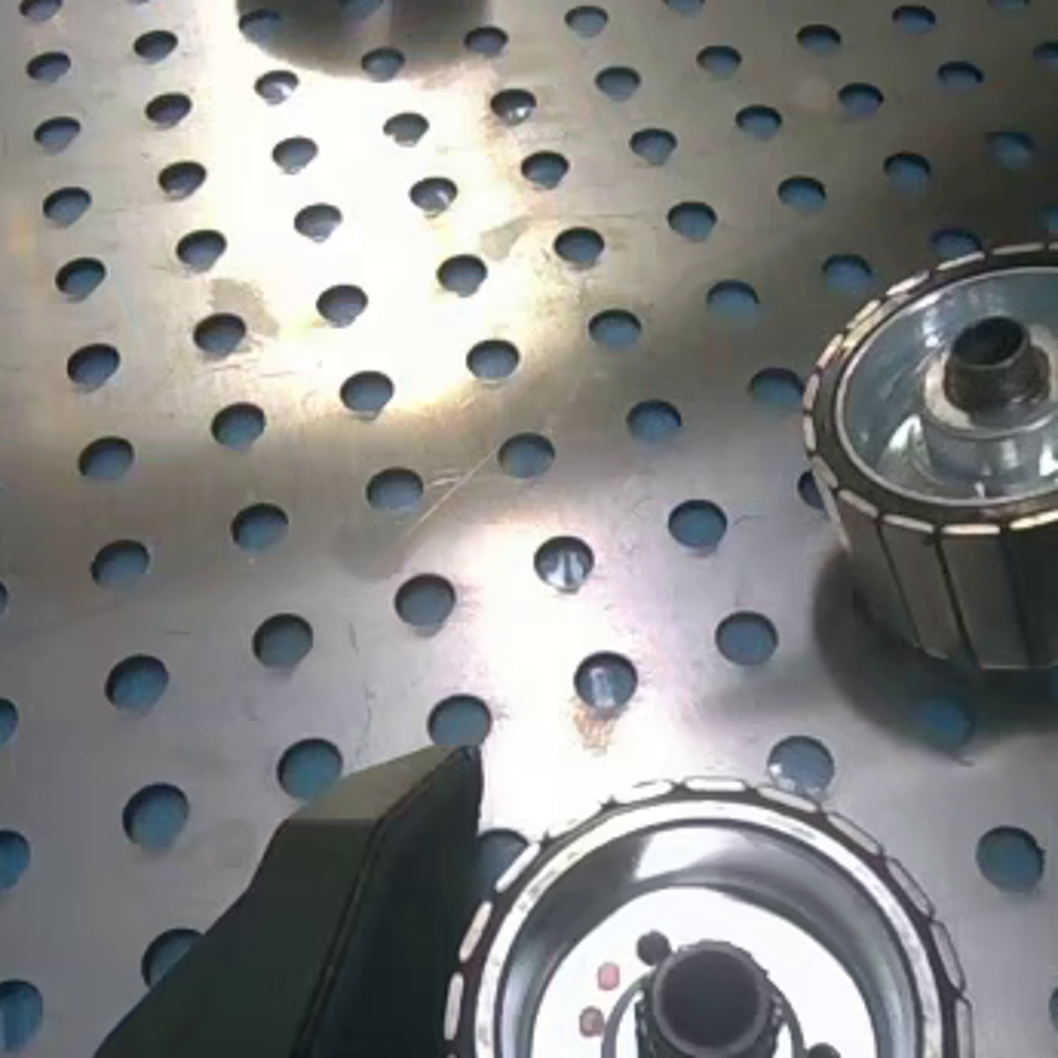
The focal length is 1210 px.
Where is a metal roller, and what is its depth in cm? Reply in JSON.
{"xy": [1007, 412], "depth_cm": 10.7}
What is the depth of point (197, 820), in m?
0.116
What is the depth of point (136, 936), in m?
0.111
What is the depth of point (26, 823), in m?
0.117
